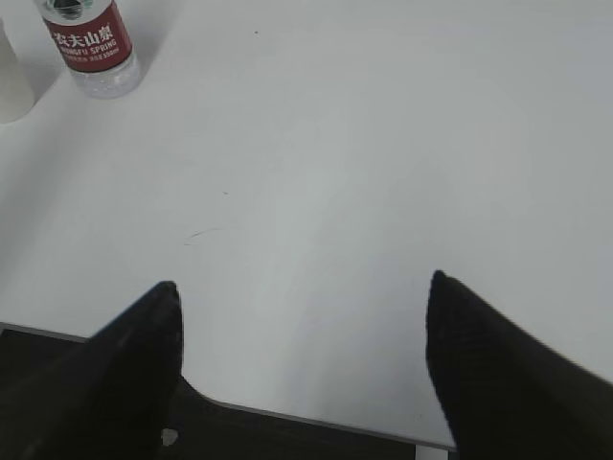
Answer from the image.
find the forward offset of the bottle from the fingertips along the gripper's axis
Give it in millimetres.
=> 345
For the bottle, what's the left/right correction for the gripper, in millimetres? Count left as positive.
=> 180
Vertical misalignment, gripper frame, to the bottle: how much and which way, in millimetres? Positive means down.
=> -36
